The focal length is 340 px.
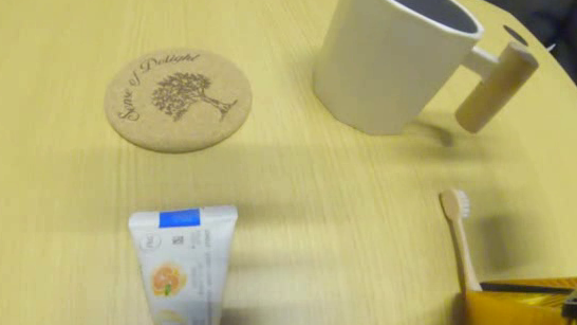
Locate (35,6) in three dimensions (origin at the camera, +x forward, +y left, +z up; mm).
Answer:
(312, 308, 262)

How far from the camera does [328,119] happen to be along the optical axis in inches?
11.29

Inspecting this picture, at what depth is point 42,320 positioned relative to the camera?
0.143m

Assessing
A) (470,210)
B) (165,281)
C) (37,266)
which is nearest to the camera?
(165,281)

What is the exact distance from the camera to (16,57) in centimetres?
25.4

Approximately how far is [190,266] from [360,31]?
19.8 cm

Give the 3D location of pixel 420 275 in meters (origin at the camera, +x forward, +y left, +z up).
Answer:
(0.230, -0.106, -0.090)

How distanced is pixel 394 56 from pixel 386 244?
0.148m

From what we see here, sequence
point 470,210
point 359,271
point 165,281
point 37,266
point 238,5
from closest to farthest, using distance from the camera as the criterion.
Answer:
point 165,281, point 37,266, point 359,271, point 470,210, point 238,5

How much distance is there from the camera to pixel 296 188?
0.792 feet

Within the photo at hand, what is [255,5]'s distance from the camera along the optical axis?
1.209 feet

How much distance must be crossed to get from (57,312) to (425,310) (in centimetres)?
25.8

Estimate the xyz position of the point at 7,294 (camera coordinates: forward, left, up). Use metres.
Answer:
(0.143, 0.177, -0.095)

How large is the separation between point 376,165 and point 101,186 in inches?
8.37

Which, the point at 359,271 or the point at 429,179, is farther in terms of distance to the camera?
the point at 429,179

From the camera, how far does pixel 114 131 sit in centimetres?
23.1

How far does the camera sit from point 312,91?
0.987 ft

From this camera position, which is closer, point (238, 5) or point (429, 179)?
point (429, 179)

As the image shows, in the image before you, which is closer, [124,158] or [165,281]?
[165,281]

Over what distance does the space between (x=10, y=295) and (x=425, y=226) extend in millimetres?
313

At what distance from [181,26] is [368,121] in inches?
8.46

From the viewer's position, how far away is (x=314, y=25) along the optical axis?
1.206ft

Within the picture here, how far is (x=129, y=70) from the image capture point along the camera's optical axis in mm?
266
